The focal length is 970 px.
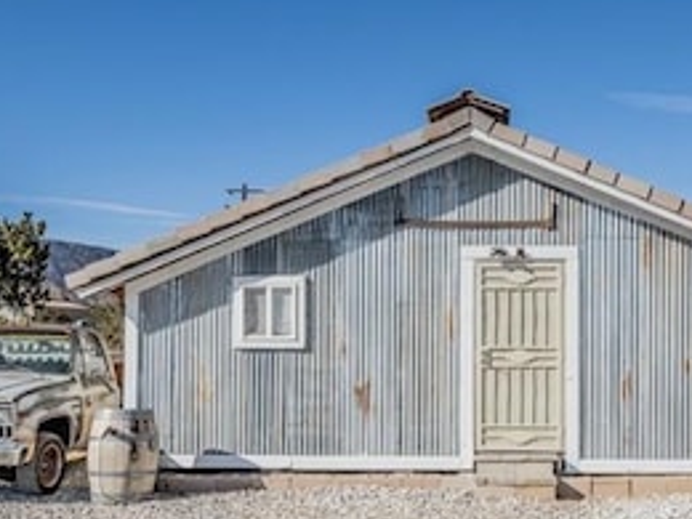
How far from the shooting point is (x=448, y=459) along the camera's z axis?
37.3ft

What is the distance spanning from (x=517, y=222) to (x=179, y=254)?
13.2ft

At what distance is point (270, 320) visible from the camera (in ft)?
38.7

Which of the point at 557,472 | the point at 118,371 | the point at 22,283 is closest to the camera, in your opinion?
the point at 557,472

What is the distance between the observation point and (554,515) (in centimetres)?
1000

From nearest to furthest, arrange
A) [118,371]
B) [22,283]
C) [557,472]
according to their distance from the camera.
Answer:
[557,472], [118,371], [22,283]

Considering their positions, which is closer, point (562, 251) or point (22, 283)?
point (562, 251)

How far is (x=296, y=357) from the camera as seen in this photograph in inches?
461

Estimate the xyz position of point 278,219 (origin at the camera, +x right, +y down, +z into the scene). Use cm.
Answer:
(-78, -46, 1180)

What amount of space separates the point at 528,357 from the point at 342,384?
7.38ft

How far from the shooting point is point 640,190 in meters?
11.1

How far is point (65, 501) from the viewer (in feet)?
36.3

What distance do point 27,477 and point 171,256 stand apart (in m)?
2.96

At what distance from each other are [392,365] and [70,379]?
12.9 feet

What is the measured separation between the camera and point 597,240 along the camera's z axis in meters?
11.4

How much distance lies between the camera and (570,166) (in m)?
11.3

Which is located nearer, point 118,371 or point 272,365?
point 272,365

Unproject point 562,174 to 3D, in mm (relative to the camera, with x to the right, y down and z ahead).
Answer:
(2581, -1004, 11391)

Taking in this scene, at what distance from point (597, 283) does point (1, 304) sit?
1184 cm

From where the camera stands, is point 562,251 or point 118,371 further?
point 118,371

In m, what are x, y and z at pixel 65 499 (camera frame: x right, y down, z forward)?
(-3.15, 2.73, 11.24)

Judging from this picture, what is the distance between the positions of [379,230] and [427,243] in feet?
1.95

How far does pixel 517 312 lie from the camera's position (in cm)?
1145
